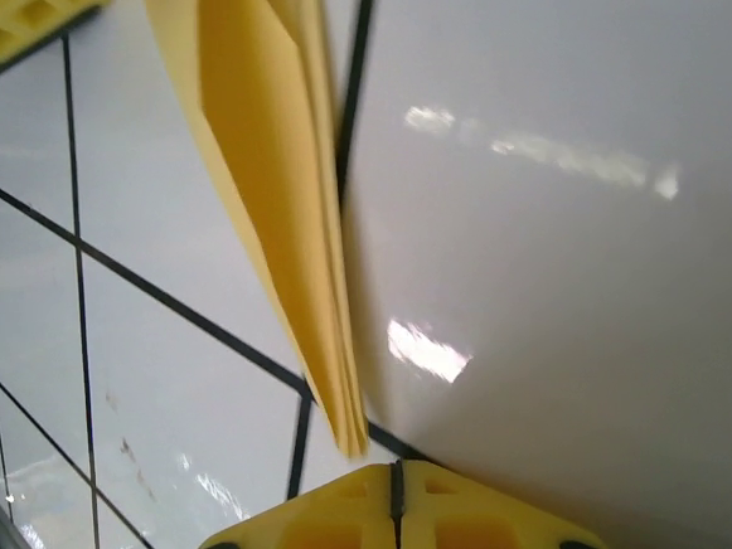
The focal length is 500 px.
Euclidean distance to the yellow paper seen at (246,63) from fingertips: 3.1 in
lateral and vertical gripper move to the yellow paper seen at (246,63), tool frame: 1.0 in left and 2.8 in up
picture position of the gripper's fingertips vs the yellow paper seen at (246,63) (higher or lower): lower
